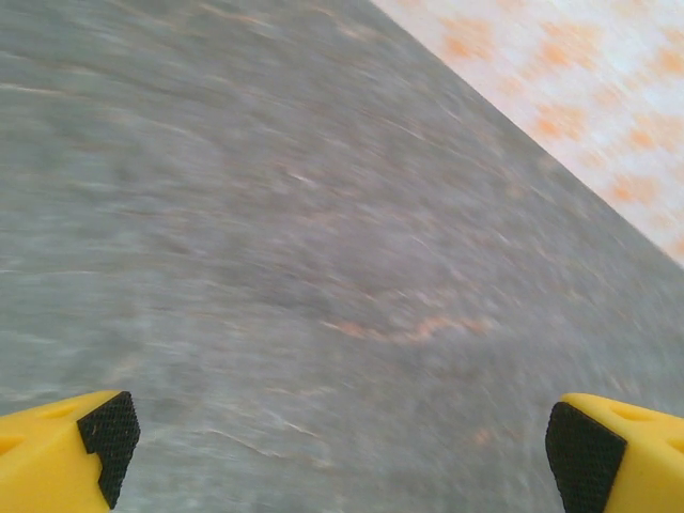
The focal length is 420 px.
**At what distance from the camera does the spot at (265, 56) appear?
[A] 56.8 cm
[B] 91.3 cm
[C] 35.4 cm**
[C]

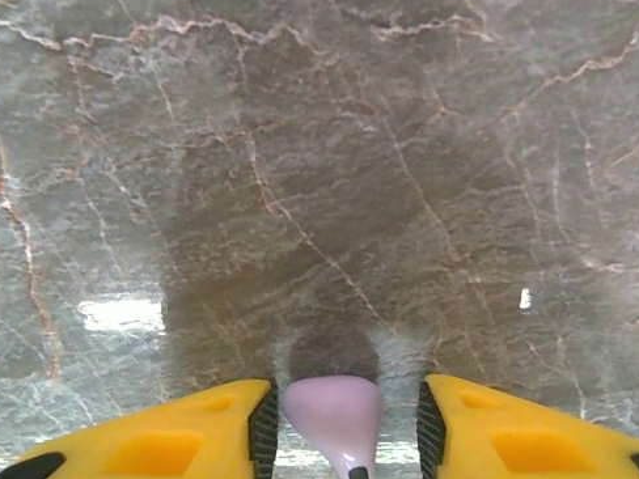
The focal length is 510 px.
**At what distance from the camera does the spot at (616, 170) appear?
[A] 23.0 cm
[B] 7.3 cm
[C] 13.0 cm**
[B]

